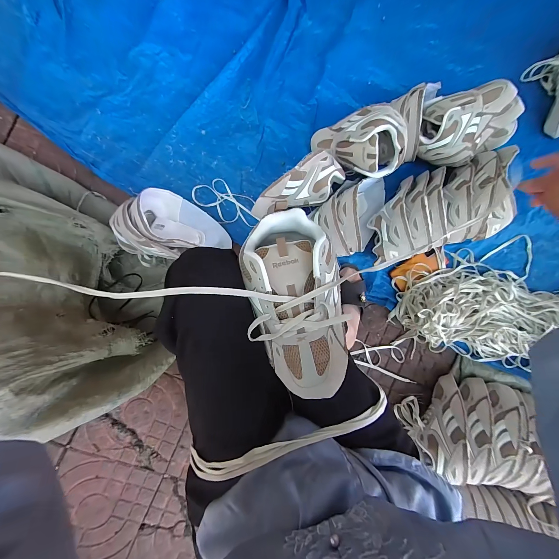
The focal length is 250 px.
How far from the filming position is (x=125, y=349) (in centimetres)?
55.1

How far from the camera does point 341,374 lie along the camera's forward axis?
0.330 metres

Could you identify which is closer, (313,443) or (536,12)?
(313,443)

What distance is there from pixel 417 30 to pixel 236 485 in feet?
3.914

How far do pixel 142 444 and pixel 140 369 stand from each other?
0.276 m

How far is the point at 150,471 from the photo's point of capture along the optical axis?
68.2 cm

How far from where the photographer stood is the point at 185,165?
709mm

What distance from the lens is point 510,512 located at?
1.926 feet

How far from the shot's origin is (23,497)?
0.228 metres

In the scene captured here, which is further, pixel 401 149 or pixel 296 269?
pixel 401 149

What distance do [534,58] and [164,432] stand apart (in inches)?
57.18

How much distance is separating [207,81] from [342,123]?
16.93 inches

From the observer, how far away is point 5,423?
1.286 feet

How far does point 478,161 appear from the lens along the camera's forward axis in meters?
0.657

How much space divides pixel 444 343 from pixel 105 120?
1.100 m

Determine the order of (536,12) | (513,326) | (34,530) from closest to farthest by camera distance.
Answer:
(34,530)
(513,326)
(536,12)

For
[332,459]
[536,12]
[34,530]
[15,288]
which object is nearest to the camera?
[34,530]

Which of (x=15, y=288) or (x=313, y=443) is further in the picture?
(x=15, y=288)

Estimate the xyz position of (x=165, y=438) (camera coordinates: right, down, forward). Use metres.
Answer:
(-0.314, 0.438, 0.691)

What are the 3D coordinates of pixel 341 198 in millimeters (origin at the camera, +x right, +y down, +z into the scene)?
(145, -190, 589)

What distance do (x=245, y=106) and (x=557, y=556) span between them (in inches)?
36.27

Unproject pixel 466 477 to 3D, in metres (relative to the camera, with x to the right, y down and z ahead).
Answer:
(0.412, 0.437, 0.554)

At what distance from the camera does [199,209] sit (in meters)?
0.687
